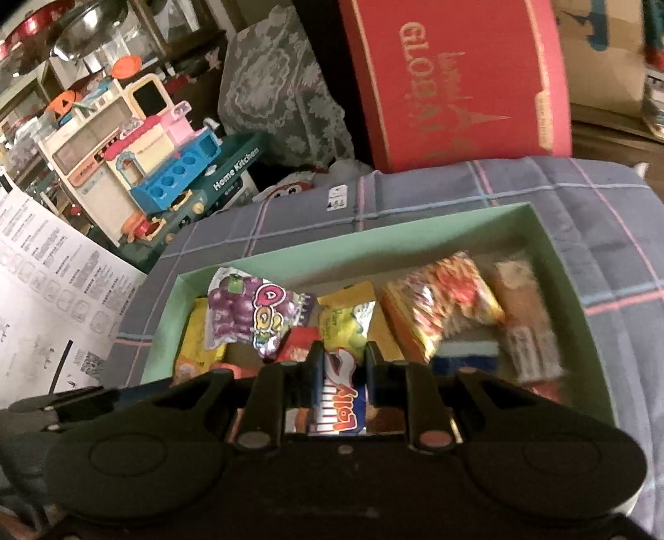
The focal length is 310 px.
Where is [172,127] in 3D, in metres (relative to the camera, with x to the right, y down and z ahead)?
(-0.501, -0.428, 0.726)

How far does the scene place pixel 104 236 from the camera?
669mm

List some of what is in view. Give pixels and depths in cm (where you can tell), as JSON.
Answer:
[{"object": "Lolly bar", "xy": [340, 399]}, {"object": "printed sheet", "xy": [46, 290]}, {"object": "orange-red bag", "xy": [439, 304], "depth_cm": 21.4}]

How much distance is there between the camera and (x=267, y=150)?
0.96m

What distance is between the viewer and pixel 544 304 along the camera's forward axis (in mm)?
196

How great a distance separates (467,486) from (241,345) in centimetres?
28.3

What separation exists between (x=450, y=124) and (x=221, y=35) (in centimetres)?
107.6

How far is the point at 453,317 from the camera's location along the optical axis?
22.1 centimetres

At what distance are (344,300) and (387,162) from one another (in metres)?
0.30

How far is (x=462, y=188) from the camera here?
0.35m

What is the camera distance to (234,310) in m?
0.26

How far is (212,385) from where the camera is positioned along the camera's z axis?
7.6cm

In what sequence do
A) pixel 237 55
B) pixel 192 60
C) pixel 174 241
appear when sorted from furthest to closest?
1. pixel 192 60
2. pixel 237 55
3. pixel 174 241

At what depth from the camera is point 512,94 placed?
34.9 cm

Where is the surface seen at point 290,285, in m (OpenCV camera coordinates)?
(-0.056, 0.012, 0.321)

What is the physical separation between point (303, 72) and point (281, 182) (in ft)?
1.05

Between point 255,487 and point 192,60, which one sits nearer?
point 255,487

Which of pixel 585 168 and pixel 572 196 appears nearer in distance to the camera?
pixel 572 196
